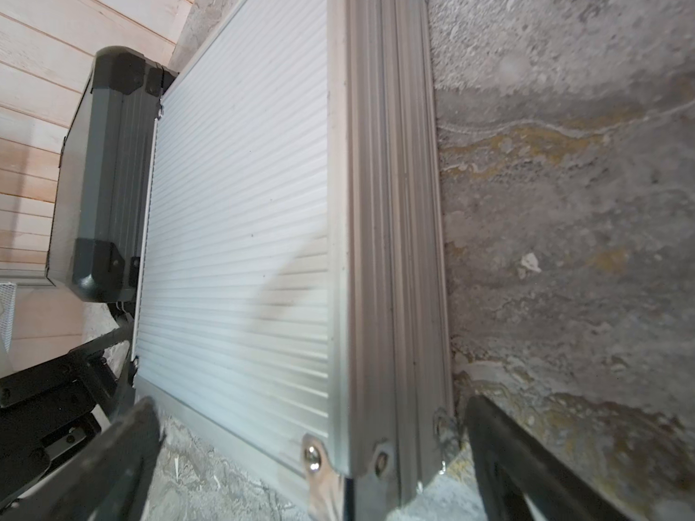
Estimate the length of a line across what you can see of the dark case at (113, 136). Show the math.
Actual size ≈ 20.9 cm
Edge pixels: (84, 300), (129, 49)
Size in pixels = √((129 - 84)² + (300 - 49)²) = 255 px
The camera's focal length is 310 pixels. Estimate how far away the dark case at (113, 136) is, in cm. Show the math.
Depth = focal length · actual size / size in pixels = 310 · 20.9 / 255 = 25.4 cm
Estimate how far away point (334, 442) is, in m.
0.09
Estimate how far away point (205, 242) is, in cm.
16.7
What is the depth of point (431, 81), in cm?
14.6
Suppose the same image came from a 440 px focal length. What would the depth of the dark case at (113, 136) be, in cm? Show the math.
Depth = focal length · actual size / size in pixels = 440 · 20.9 / 255 = 36.1 cm
